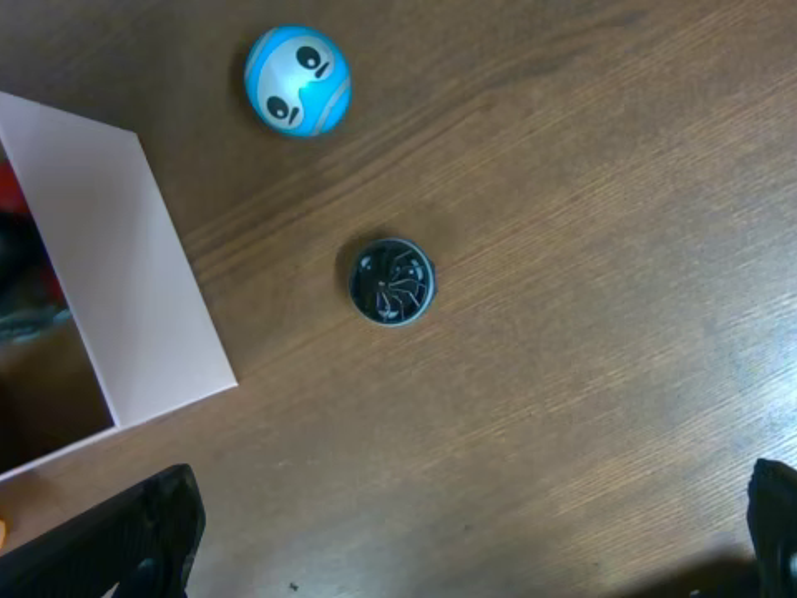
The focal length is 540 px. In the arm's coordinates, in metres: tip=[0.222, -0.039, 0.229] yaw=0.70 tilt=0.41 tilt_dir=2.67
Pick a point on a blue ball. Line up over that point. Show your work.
Blue ball: at (296, 73)
Going straight down, the gripper lands at: (527, 332)
Offset right in the image ≈ -0.122 m
Offset up in the image ≈ 0.143 m
Image right, in the arm's axes = (cos(yaw), sin(yaw)) = (cos(0.70), sin(0.70)) = (0.765, 0.644)
Image up, in the arm's axes = (-sin(yaw), cos(yaw)) = (-0.644, 0.765)
Move = offset right × image right + offset up × image up = -0.122 × (0.765, 0.644) + 0.143 × (-0.644, 0.765) = (-0.185, 0.031) m
Target = tip + move = (0.222, -0.039) + (-0.185, 0.031) = (0.037, -0.008) m
Distance to move = √((-0.185)² + 0.031²) = 0.188 m
Lined up already (within 0.02 m)? 0.188 ≥ 0.02, so no
